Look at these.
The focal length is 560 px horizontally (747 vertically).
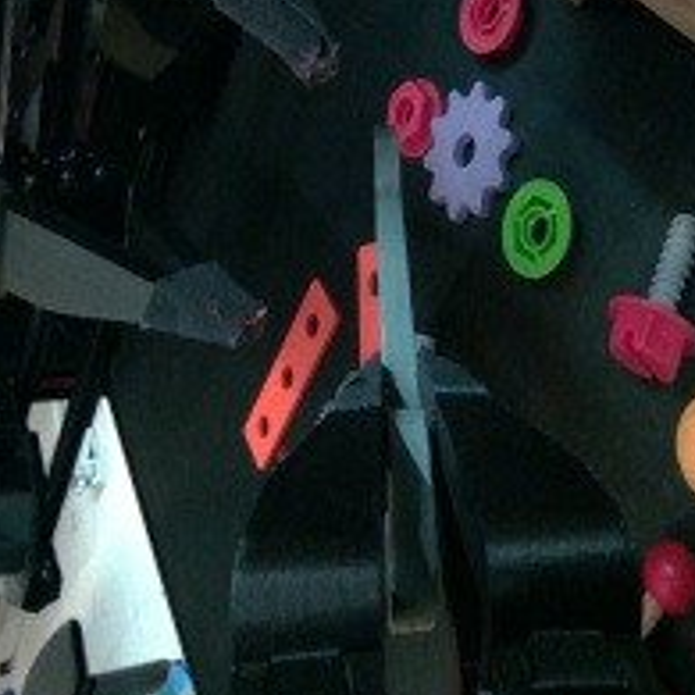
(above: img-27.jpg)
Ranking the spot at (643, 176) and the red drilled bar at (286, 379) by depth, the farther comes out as the red drilled bar at (286, 379).
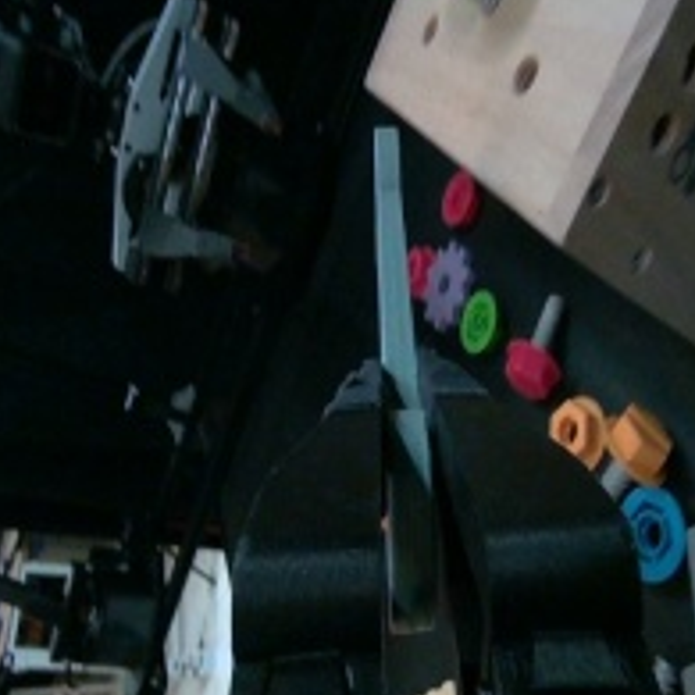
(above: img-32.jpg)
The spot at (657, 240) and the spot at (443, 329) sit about twenty-four centimetres from each other.
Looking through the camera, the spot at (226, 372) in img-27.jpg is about forty-five centimetres away.
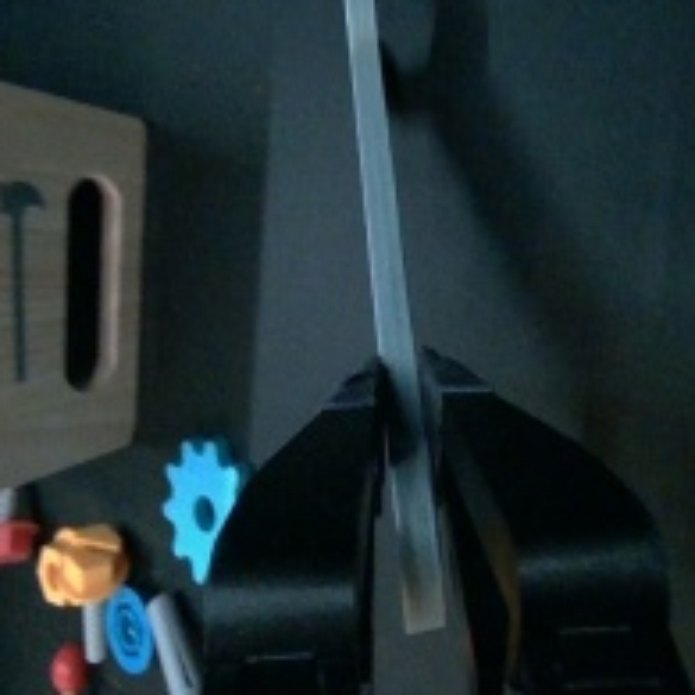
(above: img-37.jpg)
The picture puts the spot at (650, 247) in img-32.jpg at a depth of twenty-one centimetres.
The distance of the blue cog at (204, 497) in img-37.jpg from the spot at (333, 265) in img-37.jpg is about ten centimetres.
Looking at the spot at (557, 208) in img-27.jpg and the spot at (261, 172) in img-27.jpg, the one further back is the spot at (261, 172) in img-27.jpg.
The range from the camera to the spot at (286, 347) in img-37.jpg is twenty-four centimetres.
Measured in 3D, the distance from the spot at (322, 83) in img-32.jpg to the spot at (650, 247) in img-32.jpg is fifty-six centimetres.
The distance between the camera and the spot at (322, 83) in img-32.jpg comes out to seventy centimetres.
